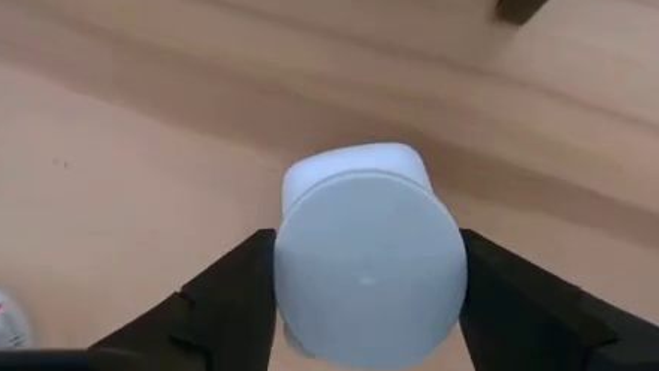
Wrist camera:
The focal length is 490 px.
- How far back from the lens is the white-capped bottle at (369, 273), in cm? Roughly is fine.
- 10 centimetres
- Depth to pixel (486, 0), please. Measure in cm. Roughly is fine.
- 17 centimetres
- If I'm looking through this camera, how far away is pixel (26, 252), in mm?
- 203 millimetres
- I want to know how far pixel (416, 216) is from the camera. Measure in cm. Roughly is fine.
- 9 centimetres
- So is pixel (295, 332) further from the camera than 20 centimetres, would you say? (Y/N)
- N
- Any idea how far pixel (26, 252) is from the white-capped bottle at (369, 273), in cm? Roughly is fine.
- 17 centimetres
